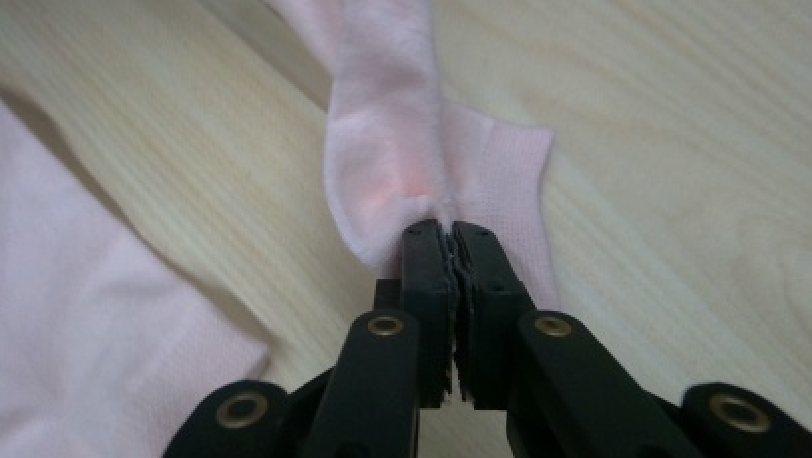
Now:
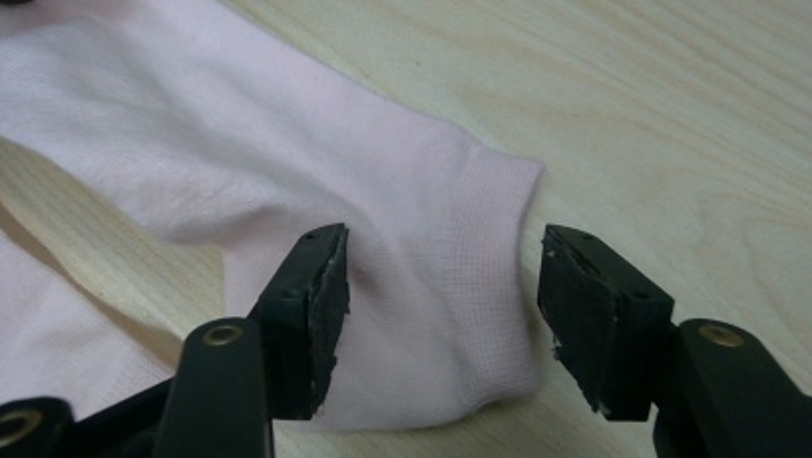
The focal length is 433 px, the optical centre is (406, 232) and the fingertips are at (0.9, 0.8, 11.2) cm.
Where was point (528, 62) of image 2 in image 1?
[589, 74]
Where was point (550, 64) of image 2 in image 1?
[609, 78]
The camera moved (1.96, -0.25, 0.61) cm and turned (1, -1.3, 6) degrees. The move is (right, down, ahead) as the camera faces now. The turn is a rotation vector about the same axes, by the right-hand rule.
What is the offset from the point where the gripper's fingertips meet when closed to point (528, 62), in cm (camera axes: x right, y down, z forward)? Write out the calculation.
In image 1: (589, 74)
Lens distortion: small
Without the rotation = (589, 74) rotated by (-1, 1.3, -6) degrees = (582, 62)
Shift in x = 582 − 528 = 54 px
Pixels from centre = 582 − 406 = 176 px
Depth = (focal length × move right − pixels from centre × move ahead) / shift = (433 × 1.96 − 176 × 0.61) / 54 = (848.68 − 107.36) / 54 = 741.32 / 54 = 13.7 cm
Right of the camera = (x − centre x) × depth / focal length = (528 − 406) × 13.7 / 433 = 3.9 cm
Down from the camera = (y − centre y) × depth / focal length = (62 − 232) × 13.7 / 433 = -5.4 cm
Offset = (right, down, depth) − fingertips = (3.9, -5.4, 13.7) − (0.9, 0.8, 11.2) = (3.0, -6.2, 2.5) cm
Is that point where the fingertips would close? no
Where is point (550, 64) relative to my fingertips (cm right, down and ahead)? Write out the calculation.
In image 1: (609, 78)
Lens distortion: small
Without the rotation = (609, 78) rotated by (-1, 1.3, -6) degrees = (603, 64)
Shift in x = 603 − 550 = 53 px
Pixels from centre = 603 − 406 = 197 px
Depth = (focal length × move right − pixels from centre × move ahead) / shift = (433 × 1.96 − 197 × 0.61) / 53 = (848.68 − 120.17) / 53 = 728.51 / 53 = 13.7 cm
Right of the camera = (x − centre x) × depth / focal length = (550 − 406) × 13.7 / 433 = 4.6 cm
Down from the camera = (y − centre y) × depth / focal length = (64 − 232) × 13.7 / 433 = -5.3 cm
Offset = (right, down, depth) − fingertips = (4.6, -5.3, 13.7) − (0.9, 0.8, 11.2) = (3.7, -6.1, 2.5) cm
Is that point where the fingertips would close? no
